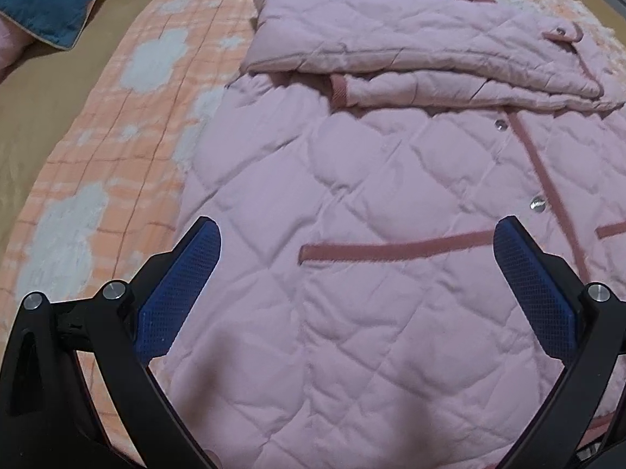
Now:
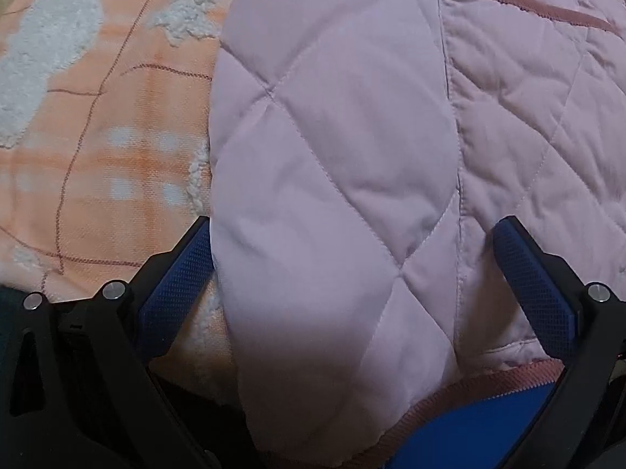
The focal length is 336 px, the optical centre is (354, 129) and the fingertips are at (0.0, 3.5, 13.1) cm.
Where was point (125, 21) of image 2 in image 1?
[108, 264]
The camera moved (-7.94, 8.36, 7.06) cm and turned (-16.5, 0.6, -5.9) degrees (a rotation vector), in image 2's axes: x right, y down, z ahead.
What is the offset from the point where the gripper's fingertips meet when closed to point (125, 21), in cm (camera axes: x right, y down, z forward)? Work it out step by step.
Same point in image 1: (108, 264)
Lens distortion: too large to triangulate
Estimated depth ≈ 13.9 cm
Right of the camera ≈ -12.0 cm
Down from the camera ≈ -5.7 cm
Offset = (right, down, depth) - fingertips = (-12.0, -5.7, 13.9) - (0.0, 3.5, 13.1) = (-12.0, -9.2, 0.8) cm
If I closed now, would that point be between the fingertips? no
